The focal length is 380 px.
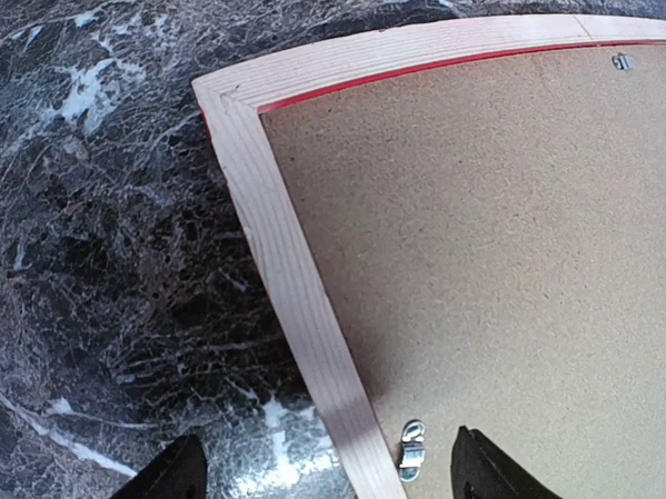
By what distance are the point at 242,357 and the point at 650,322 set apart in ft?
0.68

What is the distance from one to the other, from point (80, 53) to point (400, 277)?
0.14 meters

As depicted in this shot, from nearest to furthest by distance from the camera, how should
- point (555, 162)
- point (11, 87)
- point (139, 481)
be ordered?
point (139, 481) < point (11, 87) < point (555, 162)

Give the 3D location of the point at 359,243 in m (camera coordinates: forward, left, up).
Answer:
(0.124, -0.009, 0.002)

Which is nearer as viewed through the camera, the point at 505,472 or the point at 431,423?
the point at 505,472

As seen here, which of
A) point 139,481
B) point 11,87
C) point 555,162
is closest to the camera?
point 139,481

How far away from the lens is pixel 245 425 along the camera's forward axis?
0.12m

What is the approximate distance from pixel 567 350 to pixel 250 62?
0.556 feet

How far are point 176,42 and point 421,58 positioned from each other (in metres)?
0.09

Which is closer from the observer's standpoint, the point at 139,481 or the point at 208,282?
the point at 139,481

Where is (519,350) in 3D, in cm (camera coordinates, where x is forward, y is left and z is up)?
(13.6, -7.4, -4.0)

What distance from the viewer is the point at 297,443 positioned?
0.408ft

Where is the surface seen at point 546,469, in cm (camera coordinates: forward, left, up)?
(14.0, -10.1, -10.3)

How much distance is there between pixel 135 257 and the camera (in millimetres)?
112

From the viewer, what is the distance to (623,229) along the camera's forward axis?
15.2cm

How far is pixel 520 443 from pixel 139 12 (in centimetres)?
23.1

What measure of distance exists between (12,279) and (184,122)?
0.08 meters

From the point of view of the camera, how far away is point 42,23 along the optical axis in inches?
3.96

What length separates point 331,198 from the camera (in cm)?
12.2

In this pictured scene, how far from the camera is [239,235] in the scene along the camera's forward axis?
0.394ft

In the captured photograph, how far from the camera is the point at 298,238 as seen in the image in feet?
0.38

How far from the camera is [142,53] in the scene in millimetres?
111

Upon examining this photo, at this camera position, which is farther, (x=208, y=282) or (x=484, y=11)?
(x=484, y=11)
